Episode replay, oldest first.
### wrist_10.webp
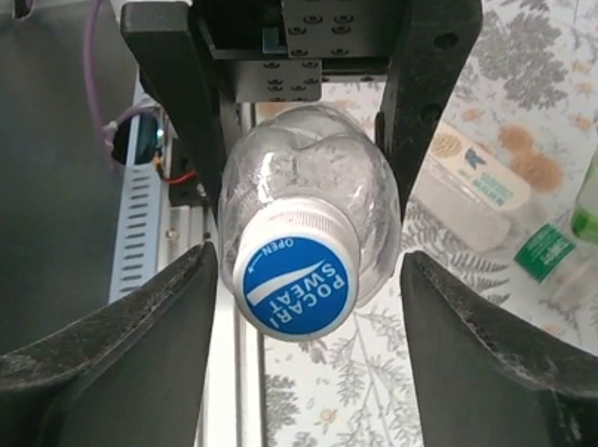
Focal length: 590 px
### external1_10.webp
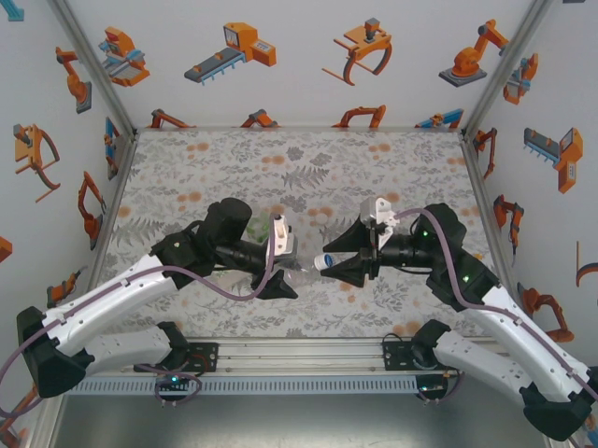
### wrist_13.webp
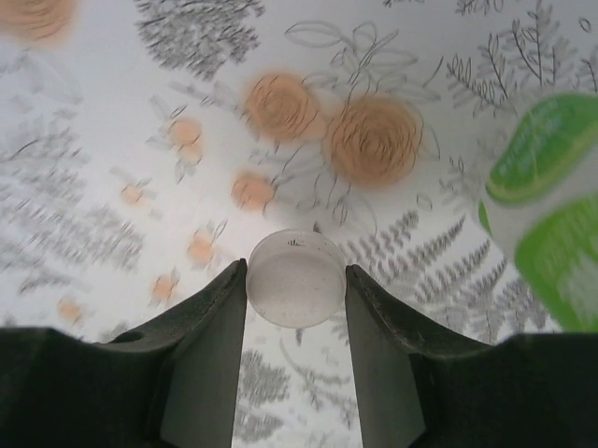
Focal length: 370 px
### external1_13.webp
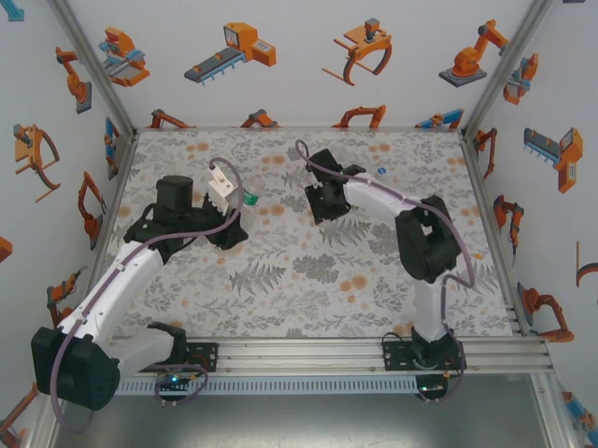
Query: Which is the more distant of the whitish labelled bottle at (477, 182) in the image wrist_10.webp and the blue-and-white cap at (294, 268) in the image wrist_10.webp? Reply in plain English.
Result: I'd go with the whitish labelled bottle.
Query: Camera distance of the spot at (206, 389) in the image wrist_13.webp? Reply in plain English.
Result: I'd estimate 8.3 cm.
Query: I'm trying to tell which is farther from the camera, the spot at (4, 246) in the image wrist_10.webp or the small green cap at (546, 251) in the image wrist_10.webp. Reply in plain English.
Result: The spot at (4, 246) in the image wrist_10.webp is further away.
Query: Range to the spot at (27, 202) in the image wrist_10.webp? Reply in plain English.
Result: It's roughly 58.9 cm from the lens.
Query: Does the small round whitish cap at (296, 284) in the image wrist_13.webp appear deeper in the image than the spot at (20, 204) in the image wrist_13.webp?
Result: no
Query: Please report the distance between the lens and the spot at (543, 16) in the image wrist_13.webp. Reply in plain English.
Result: Maybe 12.9 cm.
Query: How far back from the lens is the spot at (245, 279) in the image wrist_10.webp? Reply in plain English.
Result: Approximately 13.2 cm.
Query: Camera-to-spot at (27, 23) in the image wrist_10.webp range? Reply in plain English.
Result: It's 75.1 cm away.
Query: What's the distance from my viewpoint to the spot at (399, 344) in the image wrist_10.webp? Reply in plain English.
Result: Roughly 45.8 cm from the viewpoint.
